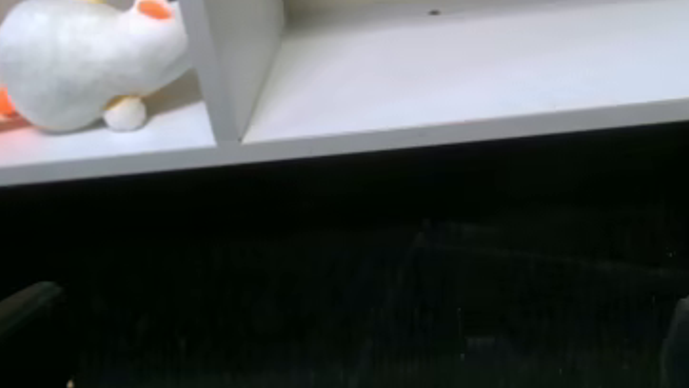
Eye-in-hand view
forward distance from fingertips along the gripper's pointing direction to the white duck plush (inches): 8.9
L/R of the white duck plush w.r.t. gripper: left
